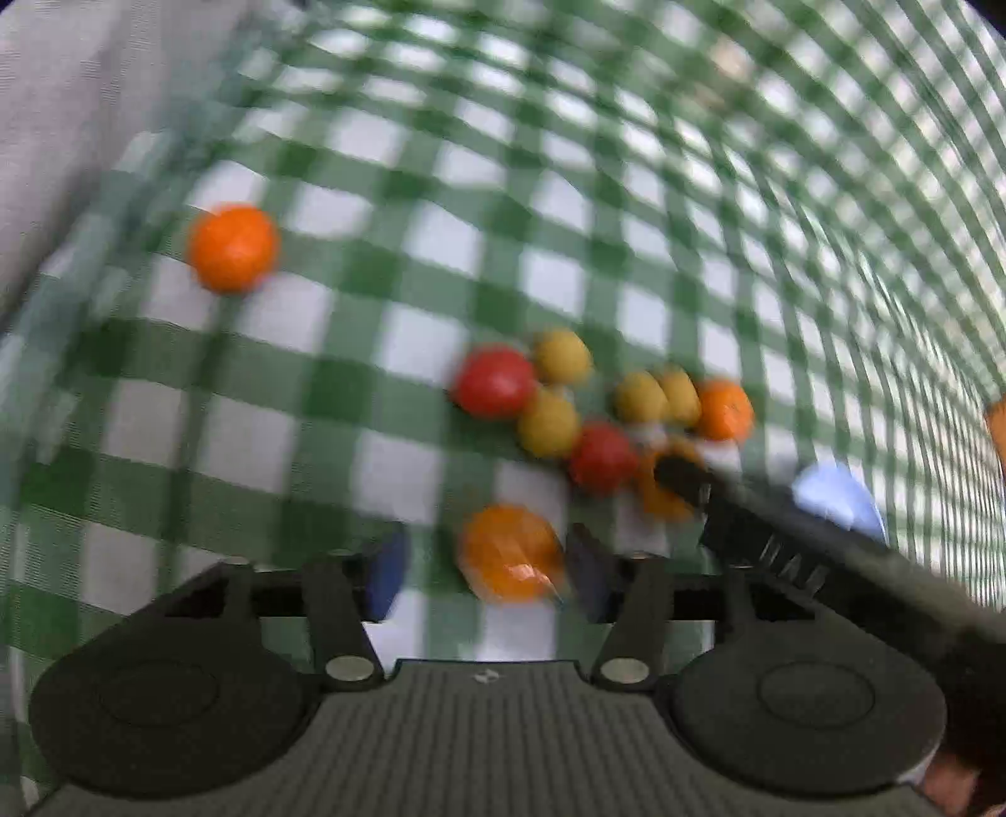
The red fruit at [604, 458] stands 1.8 cm high.
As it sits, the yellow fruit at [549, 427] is 1.7 cm tall.
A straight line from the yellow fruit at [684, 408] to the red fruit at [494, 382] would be 11.5 cm long.
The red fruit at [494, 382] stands 2.0 cm high.
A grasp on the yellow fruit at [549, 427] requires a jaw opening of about 2.6 cm.
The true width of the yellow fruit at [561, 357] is 2.7 cm.
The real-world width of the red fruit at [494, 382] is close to 3.0 cm.
